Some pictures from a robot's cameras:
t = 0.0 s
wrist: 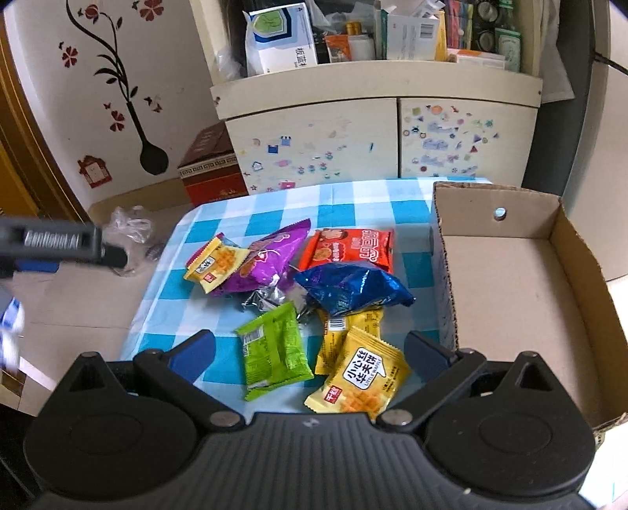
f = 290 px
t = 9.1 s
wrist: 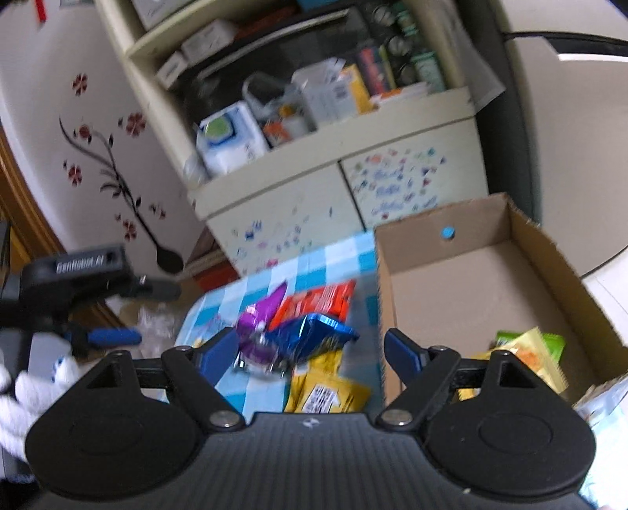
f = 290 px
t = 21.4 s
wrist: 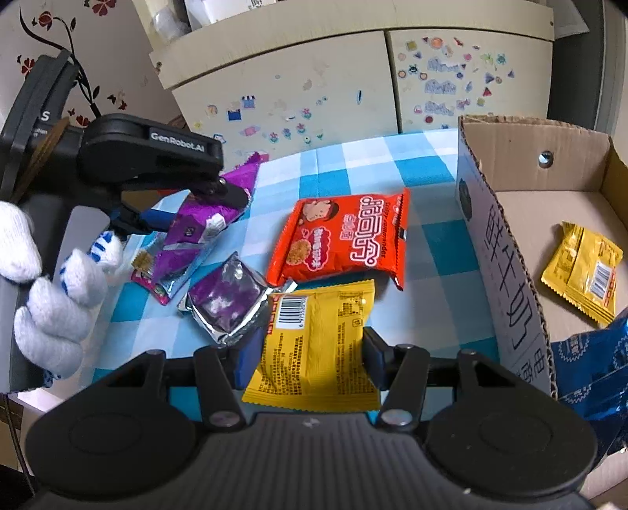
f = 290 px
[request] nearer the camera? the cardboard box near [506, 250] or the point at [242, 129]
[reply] the cardboard box near [506, 250]
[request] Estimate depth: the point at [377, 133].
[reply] roughly 34.0 cm
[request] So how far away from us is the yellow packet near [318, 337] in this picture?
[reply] roughly 12.6 cm
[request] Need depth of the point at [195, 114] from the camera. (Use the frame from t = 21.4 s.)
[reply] roughly 30.7 cm
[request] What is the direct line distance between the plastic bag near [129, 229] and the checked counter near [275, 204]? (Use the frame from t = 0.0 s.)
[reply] roughly 54.2 cm
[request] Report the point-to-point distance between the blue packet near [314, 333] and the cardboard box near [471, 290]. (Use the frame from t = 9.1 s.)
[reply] roughly 18.5 cm
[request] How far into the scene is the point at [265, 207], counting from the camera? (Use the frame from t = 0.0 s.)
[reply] roughly 45.9 cm
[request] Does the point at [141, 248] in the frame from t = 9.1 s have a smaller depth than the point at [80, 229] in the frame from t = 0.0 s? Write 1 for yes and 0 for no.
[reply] 0
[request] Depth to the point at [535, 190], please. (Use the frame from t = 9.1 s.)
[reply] roughly 40.3 cm
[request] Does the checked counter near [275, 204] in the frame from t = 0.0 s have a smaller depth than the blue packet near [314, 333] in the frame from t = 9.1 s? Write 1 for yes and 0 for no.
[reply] 0
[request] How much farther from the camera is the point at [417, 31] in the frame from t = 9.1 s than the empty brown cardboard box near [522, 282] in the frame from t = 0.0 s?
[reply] 9.8 cm
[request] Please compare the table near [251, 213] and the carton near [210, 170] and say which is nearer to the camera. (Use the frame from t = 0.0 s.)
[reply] the table
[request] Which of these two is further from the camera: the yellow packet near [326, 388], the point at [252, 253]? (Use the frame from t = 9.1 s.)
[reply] the point at [252, 253]
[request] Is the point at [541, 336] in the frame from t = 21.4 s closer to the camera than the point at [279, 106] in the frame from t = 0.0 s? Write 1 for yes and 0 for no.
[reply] 1
